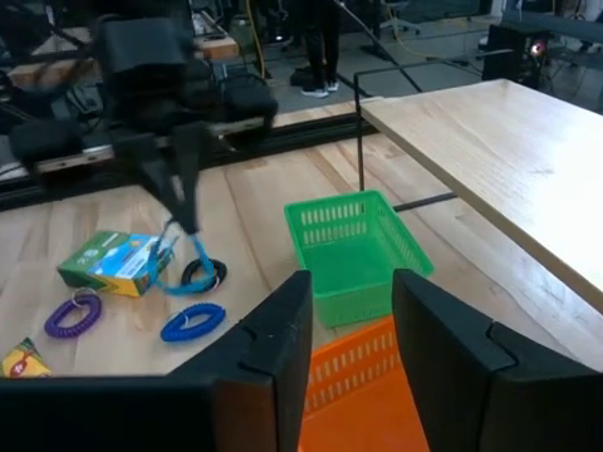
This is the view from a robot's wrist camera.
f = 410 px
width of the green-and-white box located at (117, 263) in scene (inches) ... 4
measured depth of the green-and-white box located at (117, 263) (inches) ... 17
